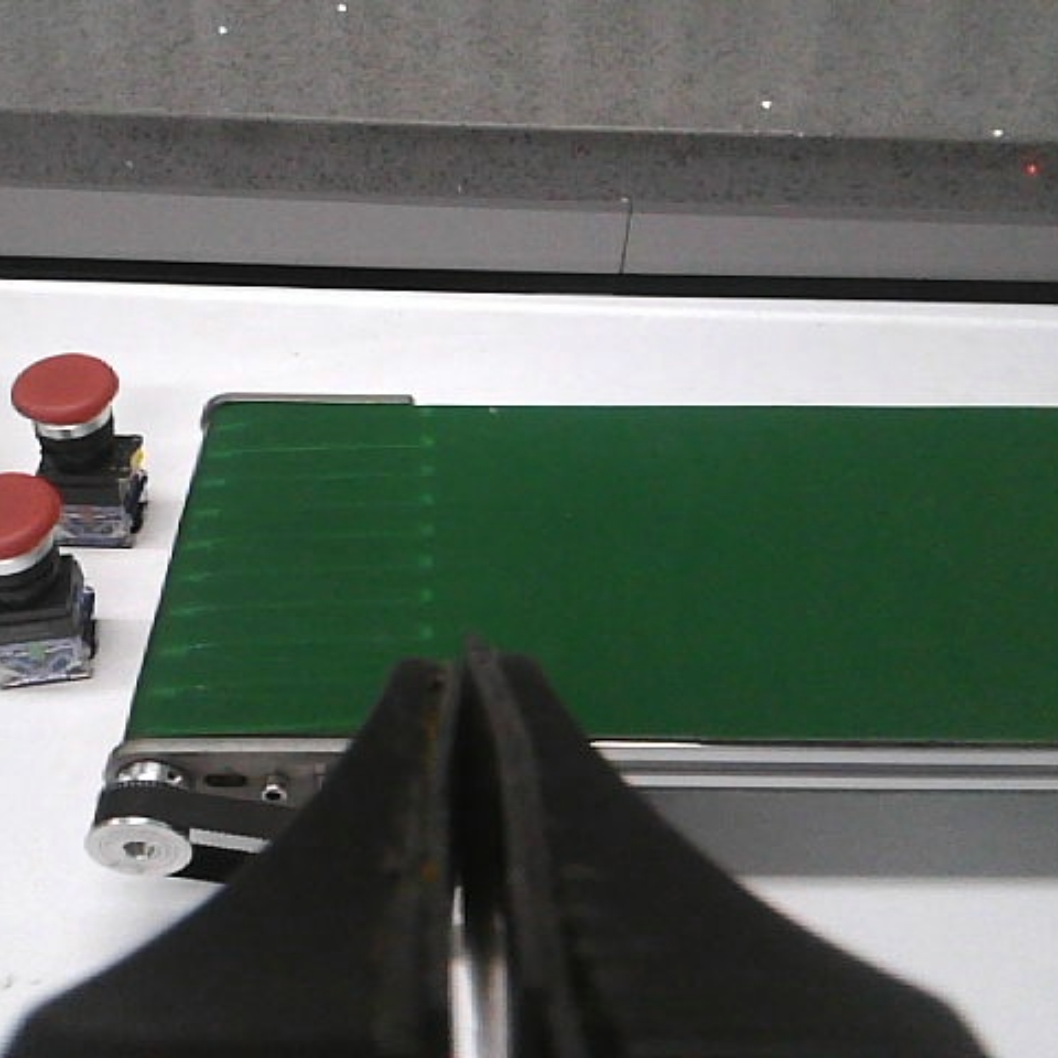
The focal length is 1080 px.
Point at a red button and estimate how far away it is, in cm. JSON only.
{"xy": [65, 391], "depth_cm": 40.1}
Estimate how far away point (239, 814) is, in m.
0.287
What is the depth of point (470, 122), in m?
0.528
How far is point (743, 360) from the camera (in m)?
0.549
